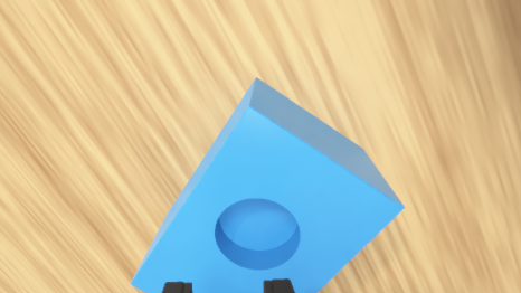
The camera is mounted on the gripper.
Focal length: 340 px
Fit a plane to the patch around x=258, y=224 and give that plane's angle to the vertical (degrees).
about 90 deg

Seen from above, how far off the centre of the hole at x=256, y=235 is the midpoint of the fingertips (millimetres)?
about 9 mm

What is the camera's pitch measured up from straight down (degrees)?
about 20 deg

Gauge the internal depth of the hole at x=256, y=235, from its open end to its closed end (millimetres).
about 14 mm

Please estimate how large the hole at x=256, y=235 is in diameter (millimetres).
about 38 mm

